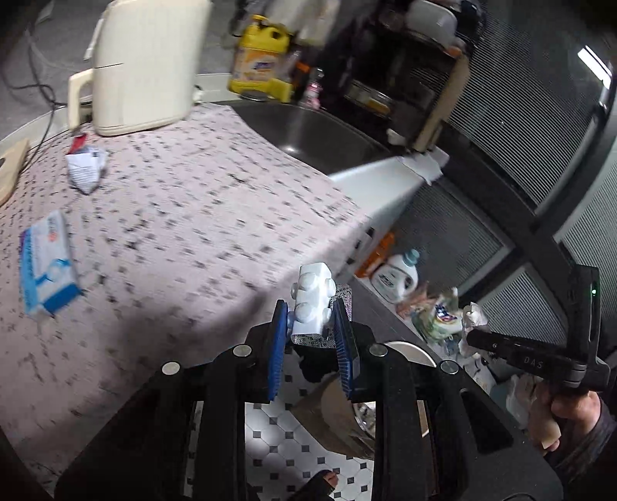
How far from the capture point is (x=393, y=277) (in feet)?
2.96

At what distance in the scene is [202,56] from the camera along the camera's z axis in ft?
1.42

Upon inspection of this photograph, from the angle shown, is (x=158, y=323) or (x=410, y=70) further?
(x=410, y=70)

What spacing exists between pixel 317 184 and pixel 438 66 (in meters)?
0.71

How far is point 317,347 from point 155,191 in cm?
24.7

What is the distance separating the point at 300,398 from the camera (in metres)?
0.93

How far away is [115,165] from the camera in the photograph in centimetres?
23.7

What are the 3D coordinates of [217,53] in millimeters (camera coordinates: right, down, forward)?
(-250, -534, 456)

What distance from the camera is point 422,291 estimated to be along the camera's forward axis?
33.93 inches

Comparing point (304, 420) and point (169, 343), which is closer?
point (169, 343)

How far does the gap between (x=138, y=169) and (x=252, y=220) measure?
0.18 meters

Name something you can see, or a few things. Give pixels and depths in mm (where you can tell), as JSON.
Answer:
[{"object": "sink", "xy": [316, 131], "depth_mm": 634}, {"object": "white pill blister pack", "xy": [313, 305], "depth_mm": 119}, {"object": "cream air fryer", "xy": [143, 66]}, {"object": "patterned tablecloth", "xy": [185, 216], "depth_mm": 225}]

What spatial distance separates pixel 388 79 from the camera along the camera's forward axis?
67.8 cm

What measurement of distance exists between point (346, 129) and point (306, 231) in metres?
0.46

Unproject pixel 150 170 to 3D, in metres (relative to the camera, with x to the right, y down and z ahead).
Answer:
(-0.210, -0.102, 0.253)

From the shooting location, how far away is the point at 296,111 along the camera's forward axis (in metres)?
0.61

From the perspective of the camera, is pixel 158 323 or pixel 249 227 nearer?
pixel 158 323

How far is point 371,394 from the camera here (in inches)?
2.49
